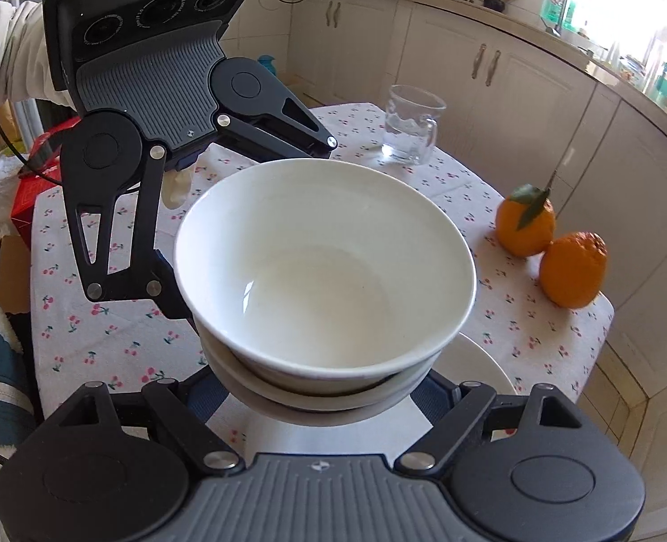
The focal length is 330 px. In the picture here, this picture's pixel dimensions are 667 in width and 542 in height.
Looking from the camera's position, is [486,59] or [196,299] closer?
[196,299]

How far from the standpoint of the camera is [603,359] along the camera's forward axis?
2.923ft

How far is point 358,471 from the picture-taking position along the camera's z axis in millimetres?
52

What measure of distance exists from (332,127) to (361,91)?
1113mm

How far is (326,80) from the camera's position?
5.088 ft

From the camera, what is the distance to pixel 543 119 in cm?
82.0

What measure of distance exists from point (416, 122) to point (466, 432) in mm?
407

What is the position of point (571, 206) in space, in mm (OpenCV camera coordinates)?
(768, -216, 861)

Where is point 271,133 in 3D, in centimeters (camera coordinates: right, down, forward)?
(-3.5, -7.9, 17.7)

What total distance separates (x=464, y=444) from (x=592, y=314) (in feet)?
1.292

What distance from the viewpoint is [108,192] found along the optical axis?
116mm

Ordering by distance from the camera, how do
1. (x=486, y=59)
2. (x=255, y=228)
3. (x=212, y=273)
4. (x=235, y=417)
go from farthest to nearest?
1. (x=486, y=59)
2. (x=235, y=417)
3. (x=255, y=228)
4. (x=212, y=273)

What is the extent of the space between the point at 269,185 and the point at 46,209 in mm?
374

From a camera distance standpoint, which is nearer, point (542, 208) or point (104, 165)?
point (104, 165)

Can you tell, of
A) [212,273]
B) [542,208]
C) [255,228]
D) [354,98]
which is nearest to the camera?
[212,273]

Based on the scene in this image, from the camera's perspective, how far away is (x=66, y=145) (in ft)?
0.345

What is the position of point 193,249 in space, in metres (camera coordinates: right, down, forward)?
(-0.046, -0.007, 0.104)

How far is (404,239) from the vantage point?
139 millimetres

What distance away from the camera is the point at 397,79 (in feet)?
3.984

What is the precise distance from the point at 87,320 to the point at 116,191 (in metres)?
0.174

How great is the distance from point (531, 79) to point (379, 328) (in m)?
1.095

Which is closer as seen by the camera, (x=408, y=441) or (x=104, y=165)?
(x=104, y=165)

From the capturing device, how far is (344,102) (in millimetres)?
1537
